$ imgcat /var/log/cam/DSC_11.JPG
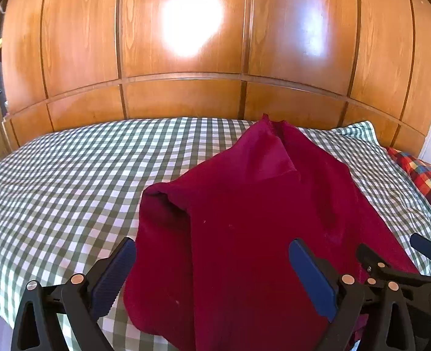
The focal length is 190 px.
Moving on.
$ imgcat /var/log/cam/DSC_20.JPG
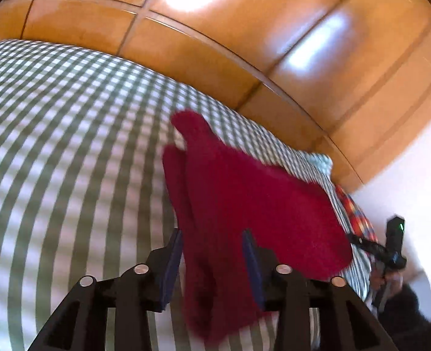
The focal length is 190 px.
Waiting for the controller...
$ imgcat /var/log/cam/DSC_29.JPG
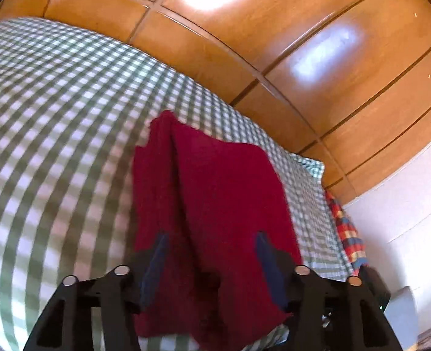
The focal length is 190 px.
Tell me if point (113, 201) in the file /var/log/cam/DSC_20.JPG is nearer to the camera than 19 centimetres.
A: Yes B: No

A

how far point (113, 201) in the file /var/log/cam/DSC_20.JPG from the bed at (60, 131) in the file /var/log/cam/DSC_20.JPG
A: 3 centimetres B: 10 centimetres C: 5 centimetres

B

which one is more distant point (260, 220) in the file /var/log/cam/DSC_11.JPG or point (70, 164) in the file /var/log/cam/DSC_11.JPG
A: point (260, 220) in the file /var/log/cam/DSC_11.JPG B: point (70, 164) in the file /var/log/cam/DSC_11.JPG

B

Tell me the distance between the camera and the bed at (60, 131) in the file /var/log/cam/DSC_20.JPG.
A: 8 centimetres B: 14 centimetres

B

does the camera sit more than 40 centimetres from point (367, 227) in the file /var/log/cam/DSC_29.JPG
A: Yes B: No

A

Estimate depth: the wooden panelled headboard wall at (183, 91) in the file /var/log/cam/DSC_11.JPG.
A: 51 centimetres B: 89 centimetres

A

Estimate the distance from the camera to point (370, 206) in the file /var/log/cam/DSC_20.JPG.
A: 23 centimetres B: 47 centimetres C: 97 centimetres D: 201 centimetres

C

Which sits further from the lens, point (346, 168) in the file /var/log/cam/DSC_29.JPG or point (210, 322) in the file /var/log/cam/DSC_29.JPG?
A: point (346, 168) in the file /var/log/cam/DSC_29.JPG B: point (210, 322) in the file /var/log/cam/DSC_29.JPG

A

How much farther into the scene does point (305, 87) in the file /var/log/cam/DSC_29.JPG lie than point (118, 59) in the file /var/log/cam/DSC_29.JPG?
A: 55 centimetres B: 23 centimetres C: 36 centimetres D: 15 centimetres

B

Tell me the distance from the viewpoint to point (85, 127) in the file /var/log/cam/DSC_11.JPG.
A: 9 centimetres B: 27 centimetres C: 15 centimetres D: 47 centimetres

D

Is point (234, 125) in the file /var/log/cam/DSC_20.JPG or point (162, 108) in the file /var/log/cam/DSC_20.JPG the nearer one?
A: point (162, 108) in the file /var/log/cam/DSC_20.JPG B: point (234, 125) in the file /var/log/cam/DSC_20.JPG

A

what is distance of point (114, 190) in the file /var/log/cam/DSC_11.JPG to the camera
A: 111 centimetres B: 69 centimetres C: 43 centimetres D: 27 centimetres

D

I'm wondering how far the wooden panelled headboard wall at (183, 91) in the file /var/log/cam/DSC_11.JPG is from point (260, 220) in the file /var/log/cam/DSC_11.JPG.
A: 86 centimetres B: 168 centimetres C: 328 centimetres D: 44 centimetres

D

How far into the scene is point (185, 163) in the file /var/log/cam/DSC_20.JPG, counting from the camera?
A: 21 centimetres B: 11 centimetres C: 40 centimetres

A

